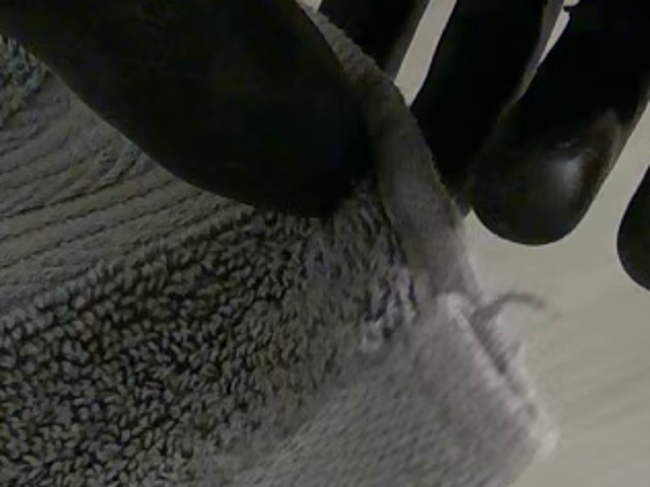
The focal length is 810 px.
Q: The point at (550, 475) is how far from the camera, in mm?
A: 484 mm
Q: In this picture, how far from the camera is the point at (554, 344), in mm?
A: 496 mm
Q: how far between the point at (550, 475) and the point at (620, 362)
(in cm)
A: 8.3 cm
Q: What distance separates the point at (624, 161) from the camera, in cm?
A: 50.4 cm
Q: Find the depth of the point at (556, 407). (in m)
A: 0.489 m
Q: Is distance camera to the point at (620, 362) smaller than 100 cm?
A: yes
